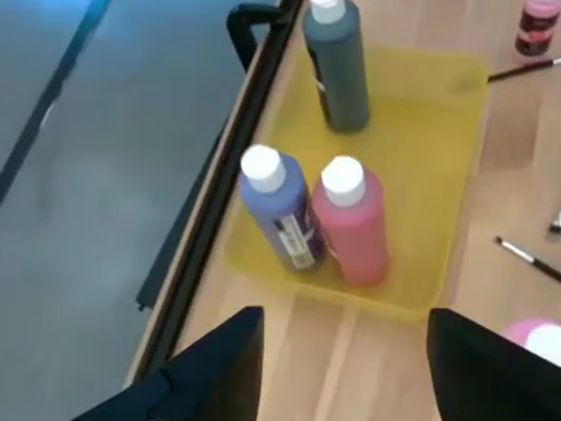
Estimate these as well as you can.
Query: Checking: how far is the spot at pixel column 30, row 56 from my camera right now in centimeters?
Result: 208.3
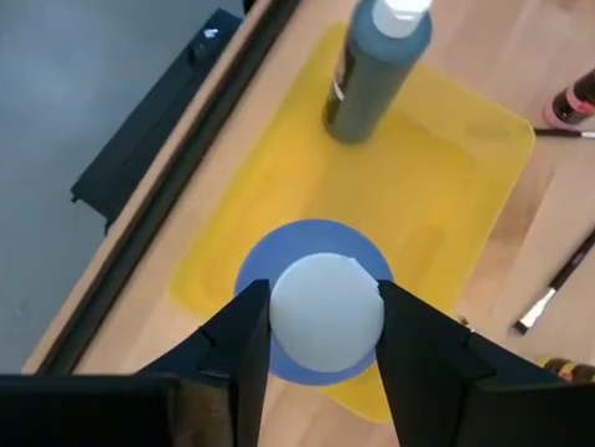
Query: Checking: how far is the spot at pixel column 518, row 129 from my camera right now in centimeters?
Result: 31.9
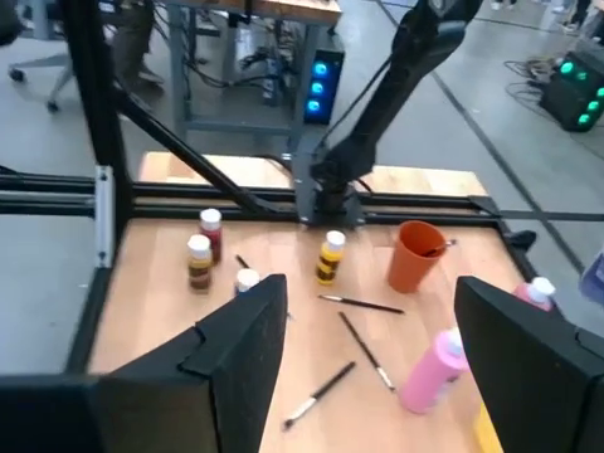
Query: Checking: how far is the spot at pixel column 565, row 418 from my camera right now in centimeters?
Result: 6.1
